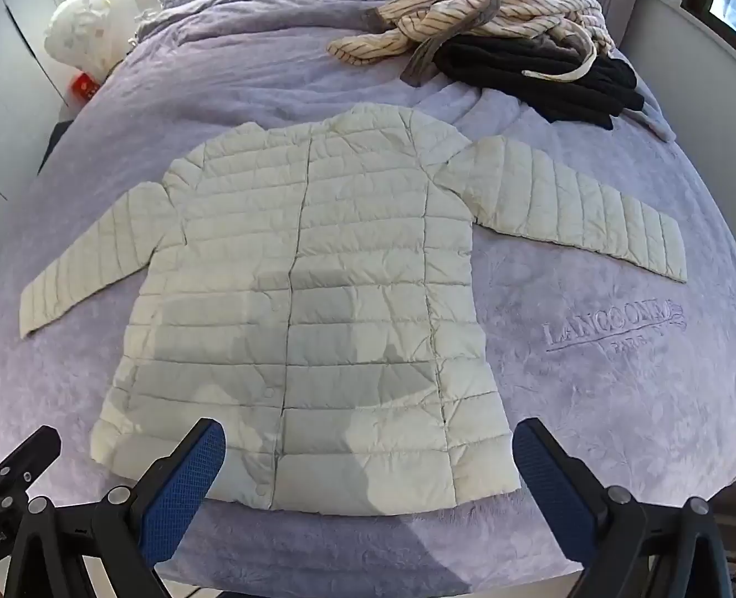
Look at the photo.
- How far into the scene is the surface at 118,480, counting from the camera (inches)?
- In this image, the depth of the surface at 118,480 is roughly 10.4 in.
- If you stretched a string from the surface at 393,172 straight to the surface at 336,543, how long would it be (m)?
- The vector from the surface at 393,172 to the surface at 336,543 has a length of 0.413 m.
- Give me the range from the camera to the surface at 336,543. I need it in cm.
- From the lens, the surface at 336,543 is about 23.9 cm away.
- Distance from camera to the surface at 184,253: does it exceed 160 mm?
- Yes
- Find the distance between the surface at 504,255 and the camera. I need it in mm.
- The distance between the lens and the surface at 504,255 is 373 mm.
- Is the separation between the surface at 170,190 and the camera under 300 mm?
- No
